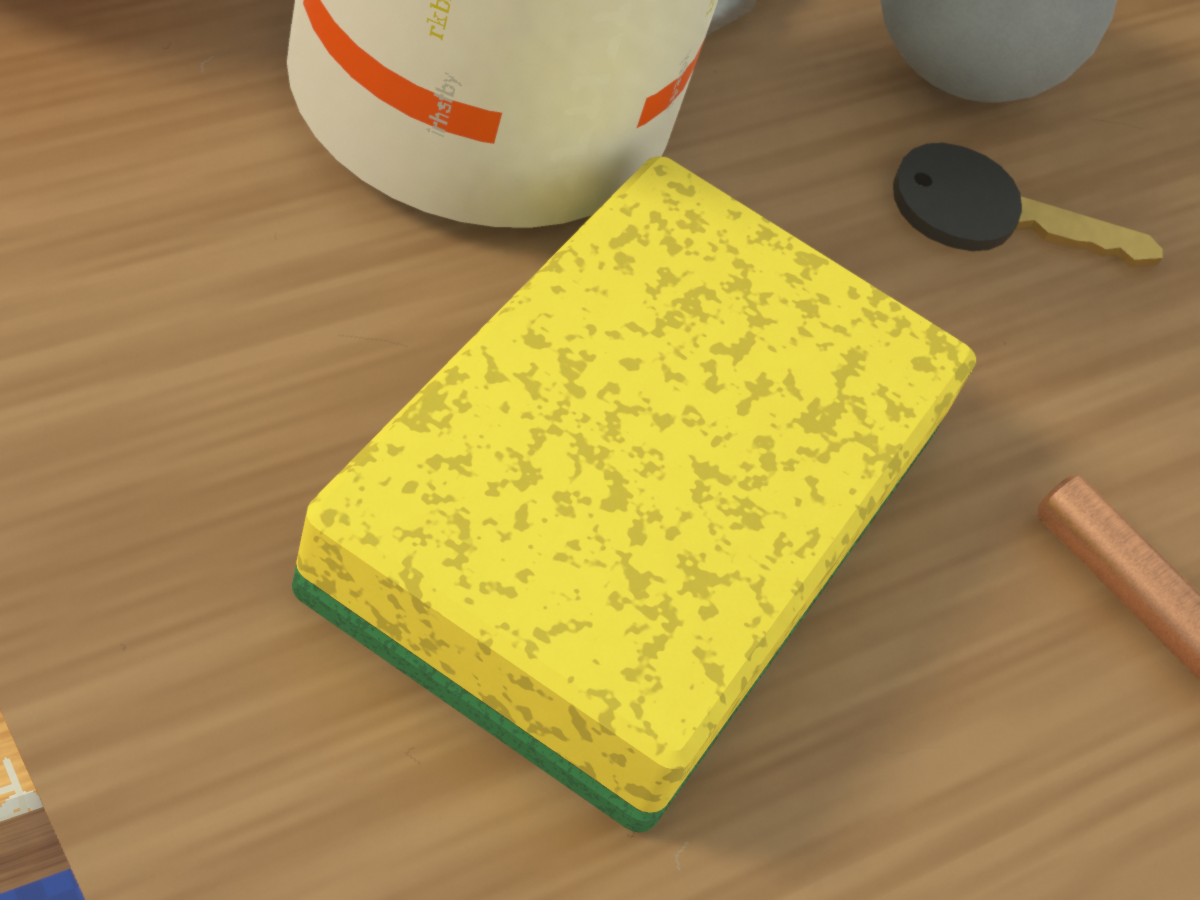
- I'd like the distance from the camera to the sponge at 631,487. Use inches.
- 13.3 inches.
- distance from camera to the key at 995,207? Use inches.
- 16.9 inches.
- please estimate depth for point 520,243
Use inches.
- 15.7 inches.
